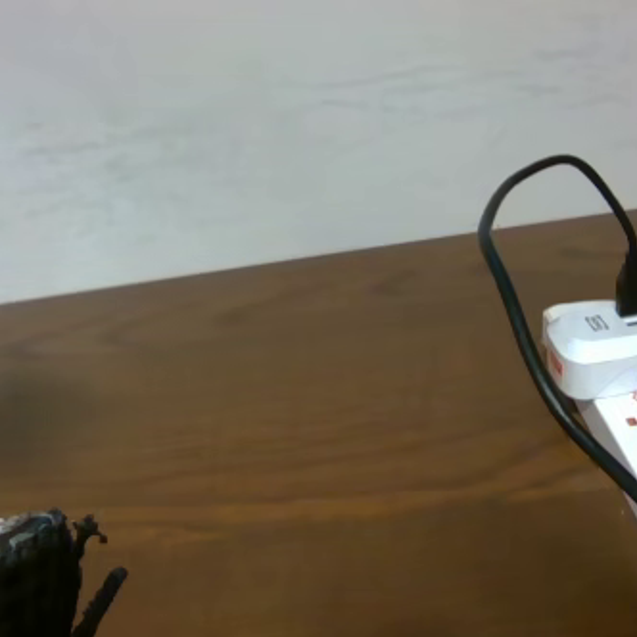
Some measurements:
Q1. How far in front of the tool tip does the white adapter seen at (611, 344) sit along the gripper's pointing direction, ignoring sideways offset? Roughly is fine.
A1. About 0.23 meters.

Q2. How far apart sideways are the gripper tips and the white adapter seen at (611, 344), and in what direction? Roughly is fine.
A2. Right by 0.12 meters.

